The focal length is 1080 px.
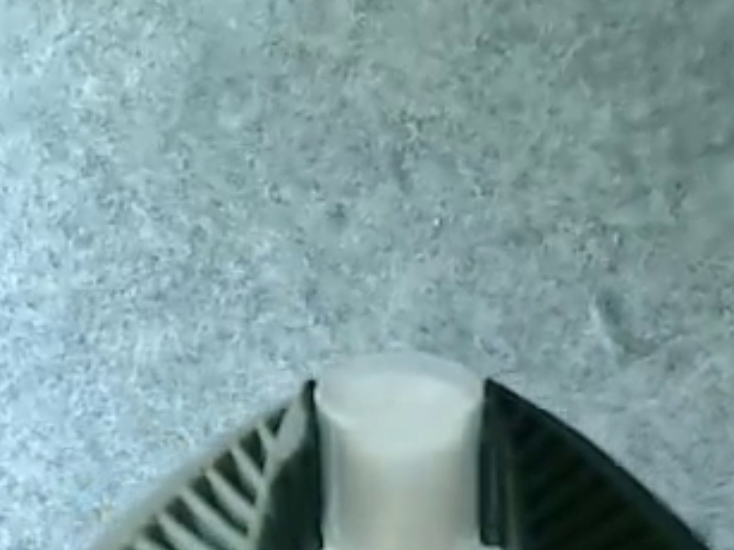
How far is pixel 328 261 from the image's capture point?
287 mm

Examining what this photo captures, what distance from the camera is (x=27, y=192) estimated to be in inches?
12.61

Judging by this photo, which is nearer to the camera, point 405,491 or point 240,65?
point 405,491

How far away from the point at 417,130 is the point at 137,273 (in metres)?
0.09

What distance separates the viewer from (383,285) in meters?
0.28

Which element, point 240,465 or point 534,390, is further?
point 534,390

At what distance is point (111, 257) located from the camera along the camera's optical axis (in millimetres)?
312

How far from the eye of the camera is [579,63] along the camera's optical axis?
25.5cm

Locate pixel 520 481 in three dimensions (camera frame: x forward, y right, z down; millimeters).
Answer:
(115, 16, 22)

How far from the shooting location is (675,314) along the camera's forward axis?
254mm

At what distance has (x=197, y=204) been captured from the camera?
11.80 inches

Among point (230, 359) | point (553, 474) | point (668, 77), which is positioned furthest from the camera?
point (230, 359)

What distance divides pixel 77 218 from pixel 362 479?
209 millimetres

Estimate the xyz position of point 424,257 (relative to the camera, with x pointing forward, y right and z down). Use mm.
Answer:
(276, 15, -5)

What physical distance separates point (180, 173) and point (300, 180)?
0.117 ft

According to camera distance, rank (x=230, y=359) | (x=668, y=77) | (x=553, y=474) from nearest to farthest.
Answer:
(x=553, y=474) → (x=668, y=77) → (x=230, y=359)

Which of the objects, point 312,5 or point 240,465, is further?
point 312,5

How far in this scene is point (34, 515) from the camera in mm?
334

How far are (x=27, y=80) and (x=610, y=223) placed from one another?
17.0 cm

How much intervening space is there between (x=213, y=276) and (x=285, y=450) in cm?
18.4

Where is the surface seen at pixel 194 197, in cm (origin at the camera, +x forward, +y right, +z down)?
(30.0, -4.7, -2.1)

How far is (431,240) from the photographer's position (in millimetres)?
275
